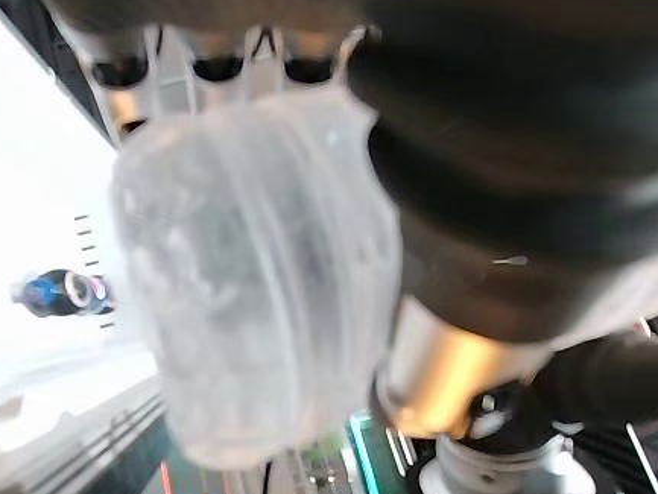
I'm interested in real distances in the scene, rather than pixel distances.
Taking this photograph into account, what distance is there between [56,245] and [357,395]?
1.588 feet

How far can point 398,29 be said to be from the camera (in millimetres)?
66

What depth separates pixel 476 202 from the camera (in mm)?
71

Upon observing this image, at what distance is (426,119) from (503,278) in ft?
0.092

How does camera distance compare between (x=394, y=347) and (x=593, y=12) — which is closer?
(x=593, y=12)

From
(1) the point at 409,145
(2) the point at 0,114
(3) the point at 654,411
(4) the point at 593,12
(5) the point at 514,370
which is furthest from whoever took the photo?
(2) the point at 0,114

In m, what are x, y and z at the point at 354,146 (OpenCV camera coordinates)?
(0.006, -0.024, 0.123)

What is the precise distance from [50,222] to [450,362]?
495 mm

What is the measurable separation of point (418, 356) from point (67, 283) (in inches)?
16.78

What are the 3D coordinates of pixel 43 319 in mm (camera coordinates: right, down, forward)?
(-286, 72, 447)

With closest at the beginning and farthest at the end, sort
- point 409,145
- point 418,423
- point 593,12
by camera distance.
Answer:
1. point 593,12
2. point 409,145
3. point 418,423

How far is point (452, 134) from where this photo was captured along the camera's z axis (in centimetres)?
6.8

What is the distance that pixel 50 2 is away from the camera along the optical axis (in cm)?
7.8

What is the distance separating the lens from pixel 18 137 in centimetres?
44.4

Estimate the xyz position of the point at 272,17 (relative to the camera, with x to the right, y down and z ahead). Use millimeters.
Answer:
(-9, -35, 78)

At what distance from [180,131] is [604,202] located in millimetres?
95

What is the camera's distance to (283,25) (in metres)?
0.079

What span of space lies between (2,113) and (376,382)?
1.485ft

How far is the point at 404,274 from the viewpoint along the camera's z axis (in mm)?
103

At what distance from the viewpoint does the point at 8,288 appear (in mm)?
408

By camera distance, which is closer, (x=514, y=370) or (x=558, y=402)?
(x=514, y=370)

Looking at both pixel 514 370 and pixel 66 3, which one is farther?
pixel 514 370

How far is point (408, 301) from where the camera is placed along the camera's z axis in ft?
0.357
